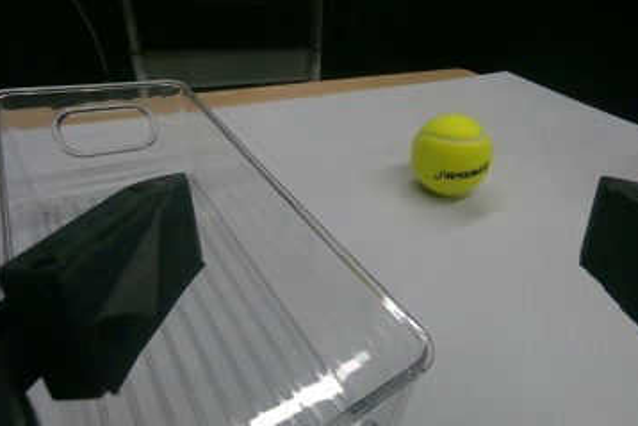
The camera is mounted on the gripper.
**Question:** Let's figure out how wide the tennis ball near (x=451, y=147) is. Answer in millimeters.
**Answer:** Roughly 61 millimeters.

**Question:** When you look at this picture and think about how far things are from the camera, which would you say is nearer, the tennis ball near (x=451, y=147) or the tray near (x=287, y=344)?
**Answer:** The tray.

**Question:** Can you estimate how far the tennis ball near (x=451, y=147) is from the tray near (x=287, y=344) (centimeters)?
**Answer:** Roughly 18.3 centimeters.

